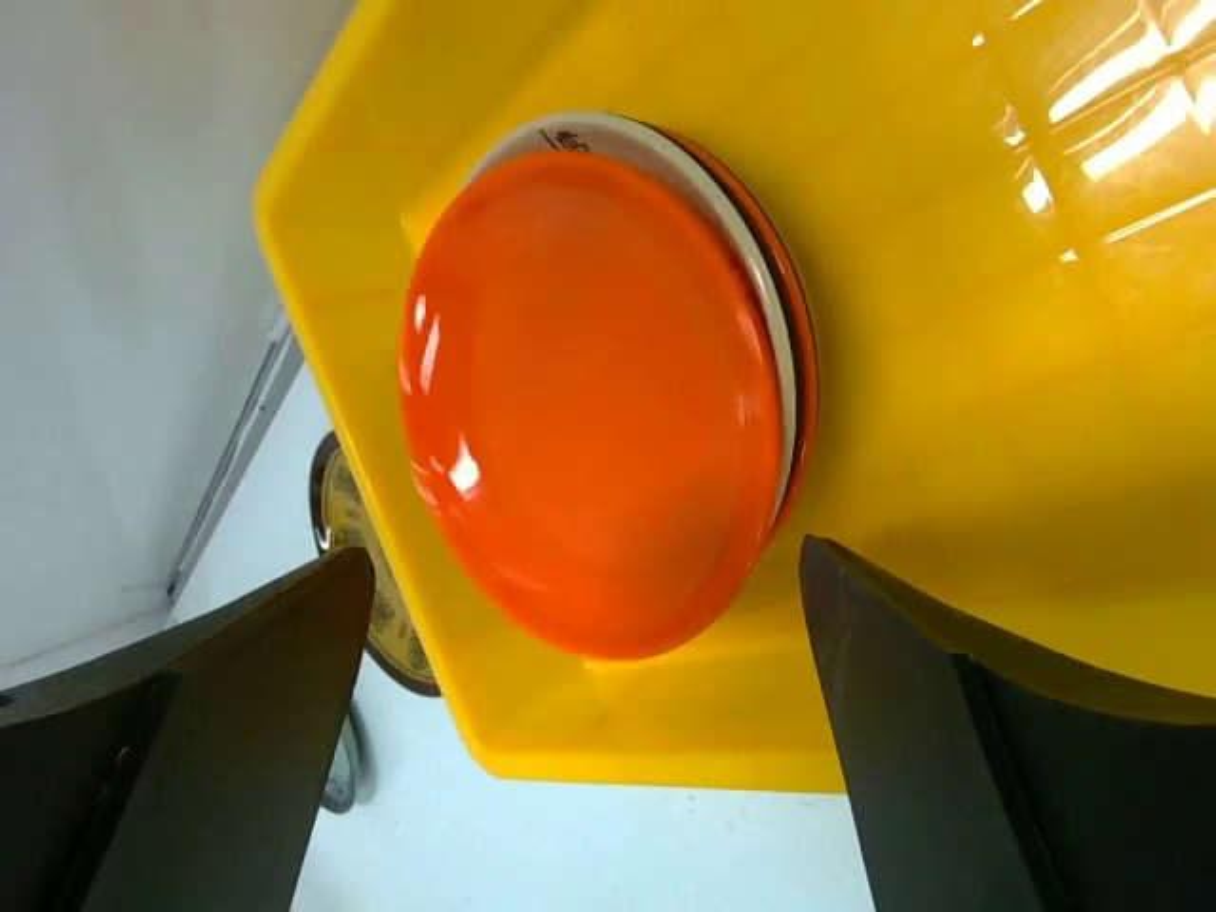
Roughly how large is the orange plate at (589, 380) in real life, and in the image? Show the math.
Real size ≈ 14.4 cm
Edge pixels: (590, 154), (590, 654)
Size in the image = 654 - 154 = 500 px
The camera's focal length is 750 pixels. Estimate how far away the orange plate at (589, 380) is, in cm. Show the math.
Depth = focal length · real size / size in the image = 750 · 14.4 / 500 = 21.6 cm
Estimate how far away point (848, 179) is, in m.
0.19
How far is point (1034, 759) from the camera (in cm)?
6.7
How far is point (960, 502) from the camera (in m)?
0.20
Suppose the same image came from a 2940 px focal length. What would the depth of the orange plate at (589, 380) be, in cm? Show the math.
Depth = focal length · real size / size in the image = 2940 · 14.4 / 500 = 84.7 cm
